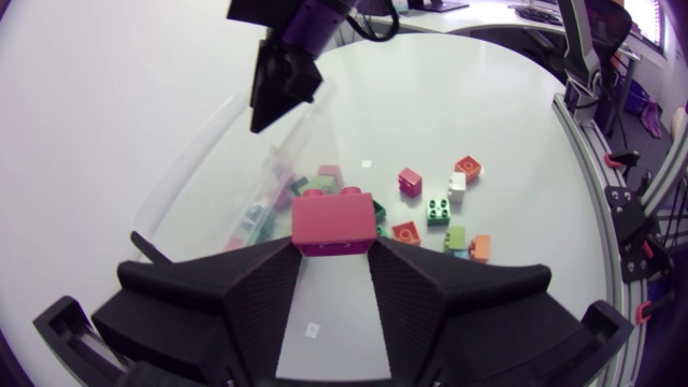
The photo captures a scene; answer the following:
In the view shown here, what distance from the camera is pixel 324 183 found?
0.335 metres

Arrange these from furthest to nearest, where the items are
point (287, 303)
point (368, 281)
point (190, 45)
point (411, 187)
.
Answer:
point (190, 45) → point (411, 187) → point (368, 281) → point (287, 303)

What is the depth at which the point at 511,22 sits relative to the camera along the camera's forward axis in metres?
0.807

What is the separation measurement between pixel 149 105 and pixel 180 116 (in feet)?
0.321

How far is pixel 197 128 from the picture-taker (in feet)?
1.951

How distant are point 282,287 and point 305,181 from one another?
20.5 centimetres

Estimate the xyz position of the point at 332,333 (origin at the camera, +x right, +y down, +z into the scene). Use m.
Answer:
(-0.002, 0.191, 0.250)

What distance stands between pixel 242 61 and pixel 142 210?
657 millimetres

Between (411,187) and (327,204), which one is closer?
(327,204)

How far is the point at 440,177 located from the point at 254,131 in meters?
0.284

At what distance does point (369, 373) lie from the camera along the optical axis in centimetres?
20.5

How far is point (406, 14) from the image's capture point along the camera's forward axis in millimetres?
1035

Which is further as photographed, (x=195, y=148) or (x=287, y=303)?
(x=195, y=148)

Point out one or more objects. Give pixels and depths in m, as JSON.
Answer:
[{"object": "container", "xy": [231, 151], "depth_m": 0.361}, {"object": "red duplo brick", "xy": [334, 219], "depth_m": 0.099}]

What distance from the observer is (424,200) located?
34.2cm

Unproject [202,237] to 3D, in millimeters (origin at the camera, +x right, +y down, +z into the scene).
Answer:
(-191, 90, 311)

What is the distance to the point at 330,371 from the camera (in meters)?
0.217

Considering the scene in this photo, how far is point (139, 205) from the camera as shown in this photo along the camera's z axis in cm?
43.7
